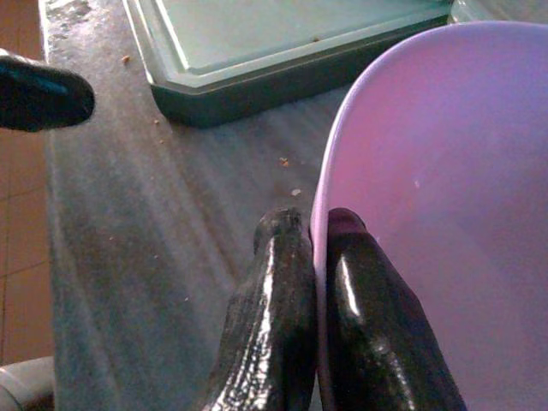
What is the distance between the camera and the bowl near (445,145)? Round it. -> Roughly 13 centimeters from the viewpoint.
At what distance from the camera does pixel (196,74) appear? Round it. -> 19 centimeters from the camera.
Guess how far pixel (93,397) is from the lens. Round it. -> Pixel (93,397) sits about 13 centimeters away.
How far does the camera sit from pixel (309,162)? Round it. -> Close to 18 centimeters.
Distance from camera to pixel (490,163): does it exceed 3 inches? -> Yes.
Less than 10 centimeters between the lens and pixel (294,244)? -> Yes.
